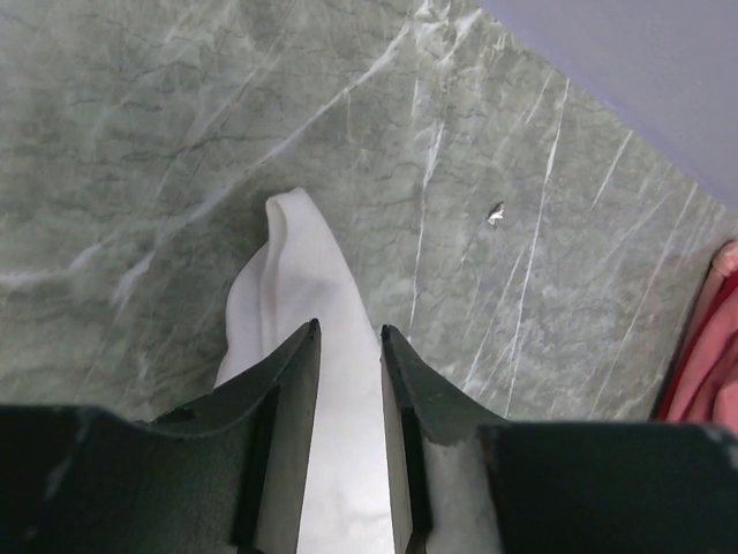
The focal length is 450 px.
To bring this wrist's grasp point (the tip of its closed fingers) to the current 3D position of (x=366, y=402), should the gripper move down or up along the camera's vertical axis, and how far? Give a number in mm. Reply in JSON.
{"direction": "down", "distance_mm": 44}

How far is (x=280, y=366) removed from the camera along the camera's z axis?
104mm

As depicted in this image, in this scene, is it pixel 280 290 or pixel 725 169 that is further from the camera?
pixel 725 169

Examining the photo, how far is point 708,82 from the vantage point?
0.770 ft

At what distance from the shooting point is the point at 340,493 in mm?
243

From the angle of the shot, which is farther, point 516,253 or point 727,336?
point 727,336

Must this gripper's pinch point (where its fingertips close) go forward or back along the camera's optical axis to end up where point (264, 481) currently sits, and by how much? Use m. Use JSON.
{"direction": "back", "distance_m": 0.075}

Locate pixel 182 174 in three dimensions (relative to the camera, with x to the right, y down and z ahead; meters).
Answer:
(-0.065, -0.037, 0.157)

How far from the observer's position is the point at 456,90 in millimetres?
219

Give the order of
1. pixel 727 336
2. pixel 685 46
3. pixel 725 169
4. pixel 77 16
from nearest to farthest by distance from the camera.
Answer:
pixel 77 16, pixel 685 46, pixel 725 169, pixel 727 336

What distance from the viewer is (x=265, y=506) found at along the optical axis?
0.08 meters

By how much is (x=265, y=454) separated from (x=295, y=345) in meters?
0.05

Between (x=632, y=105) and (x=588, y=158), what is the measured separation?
0.135 ft

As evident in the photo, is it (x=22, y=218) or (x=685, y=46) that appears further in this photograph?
(x=685, y=46)

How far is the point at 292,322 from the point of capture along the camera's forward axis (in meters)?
0.19

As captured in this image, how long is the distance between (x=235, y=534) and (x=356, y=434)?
0.17m

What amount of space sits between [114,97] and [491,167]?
7.23 inches

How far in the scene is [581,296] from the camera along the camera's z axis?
344 mm

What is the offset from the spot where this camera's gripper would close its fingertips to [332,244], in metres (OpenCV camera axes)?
(-0.009, -0.033, 0.039)

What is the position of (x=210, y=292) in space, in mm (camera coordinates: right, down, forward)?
(-60, 5, 173)

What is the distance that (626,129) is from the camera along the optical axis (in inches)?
12.62

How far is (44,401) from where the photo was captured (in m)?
0.15

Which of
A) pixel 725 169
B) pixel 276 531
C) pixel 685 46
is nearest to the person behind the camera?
pixel 276 531

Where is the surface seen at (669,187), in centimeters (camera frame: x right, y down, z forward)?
(26.2, -8.0, 38.7)

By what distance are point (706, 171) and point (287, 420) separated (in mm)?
428

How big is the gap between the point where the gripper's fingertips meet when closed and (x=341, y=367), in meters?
0.07

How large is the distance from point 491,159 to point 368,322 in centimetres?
11.4
